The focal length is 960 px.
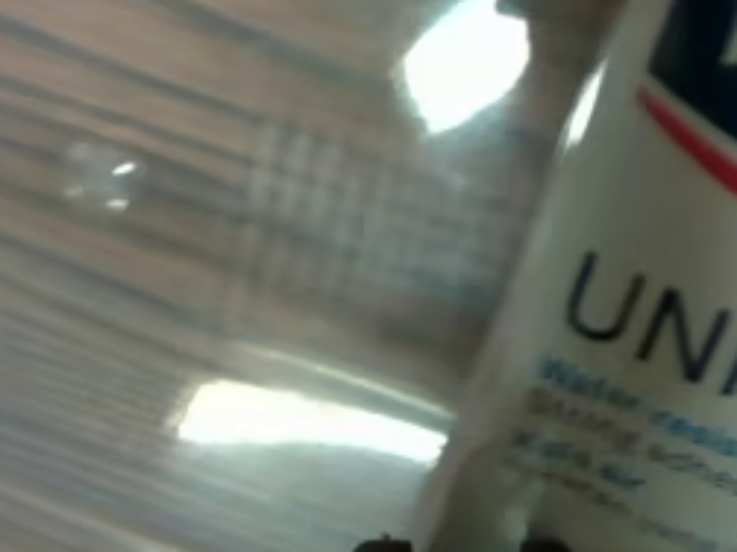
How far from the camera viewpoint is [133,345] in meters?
0.142

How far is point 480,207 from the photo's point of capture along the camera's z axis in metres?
0.124

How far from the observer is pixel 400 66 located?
12.2cm

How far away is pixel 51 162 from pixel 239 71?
0.031 meters

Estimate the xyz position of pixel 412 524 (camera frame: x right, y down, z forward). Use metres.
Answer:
(0.007, 0.035, 0.138)

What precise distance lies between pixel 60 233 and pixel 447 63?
61 millimetres

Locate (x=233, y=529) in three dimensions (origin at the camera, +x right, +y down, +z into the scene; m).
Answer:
(-0.020, 0.038, 0.147)

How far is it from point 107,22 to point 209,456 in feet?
0.208

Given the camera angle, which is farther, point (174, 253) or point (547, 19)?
point (174, 253)

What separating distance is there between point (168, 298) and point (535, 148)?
0.185 ft

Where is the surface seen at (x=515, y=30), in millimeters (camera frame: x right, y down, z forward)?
(19, -31, 117)

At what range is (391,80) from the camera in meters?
0.123

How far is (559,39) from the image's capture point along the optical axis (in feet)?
0.382

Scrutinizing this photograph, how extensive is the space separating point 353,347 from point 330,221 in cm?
1.8

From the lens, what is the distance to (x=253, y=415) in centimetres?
14.1

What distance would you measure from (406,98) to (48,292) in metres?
0.061

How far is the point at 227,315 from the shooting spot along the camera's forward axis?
13.7cm

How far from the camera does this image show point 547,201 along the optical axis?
121mm

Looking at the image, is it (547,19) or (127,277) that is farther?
(127,277)

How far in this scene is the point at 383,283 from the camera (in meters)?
0.130
